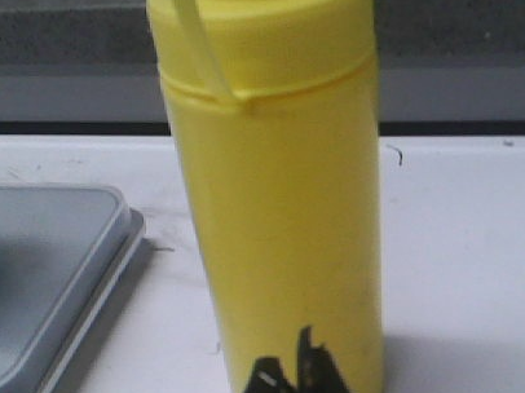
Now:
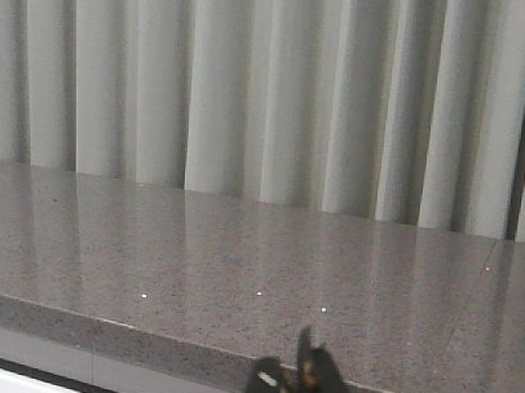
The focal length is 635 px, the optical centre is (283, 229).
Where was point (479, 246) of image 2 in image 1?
out of view
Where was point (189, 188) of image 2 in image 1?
out of view
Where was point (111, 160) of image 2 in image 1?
out of view
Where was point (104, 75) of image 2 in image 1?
out of view
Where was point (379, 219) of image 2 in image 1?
out of view
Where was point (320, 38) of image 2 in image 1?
out of view
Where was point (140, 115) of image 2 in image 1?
out of view
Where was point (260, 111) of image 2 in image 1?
out of view
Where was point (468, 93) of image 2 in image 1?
out of view
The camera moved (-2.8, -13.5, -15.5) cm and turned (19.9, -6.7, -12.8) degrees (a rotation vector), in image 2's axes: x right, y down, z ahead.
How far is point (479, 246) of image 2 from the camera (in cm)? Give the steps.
In image 1: out of view, so can't triangulate
Depth ≈ 106.1 cm
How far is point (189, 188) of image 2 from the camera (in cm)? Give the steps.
In image 1: out of view, so can't triangulate
Depth ≈ 136.5 cm
